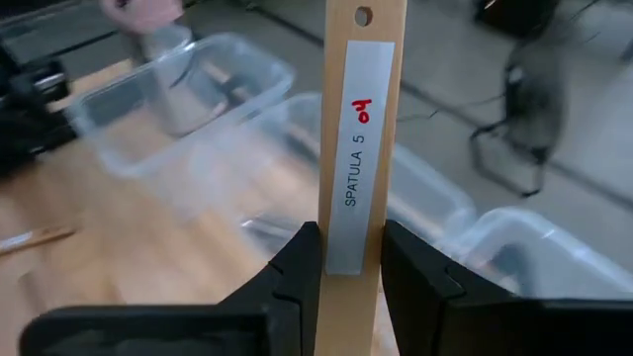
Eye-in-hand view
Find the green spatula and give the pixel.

I can't answer that: there isn't a green spatula in the photo.

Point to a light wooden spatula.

(358, 148)

